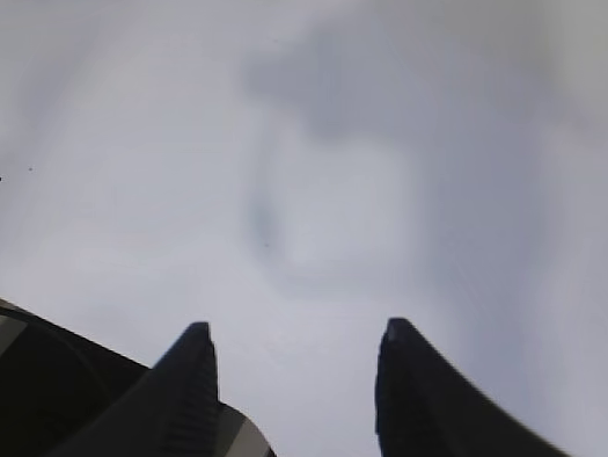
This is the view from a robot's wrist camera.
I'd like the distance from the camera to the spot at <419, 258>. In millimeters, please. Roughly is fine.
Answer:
I'd estimate 332 millimetres.
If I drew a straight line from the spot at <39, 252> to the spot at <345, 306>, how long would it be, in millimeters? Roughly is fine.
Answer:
About 188 millimetres, straight-line.
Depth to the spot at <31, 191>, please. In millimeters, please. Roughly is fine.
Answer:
343 millimetres from the camera.
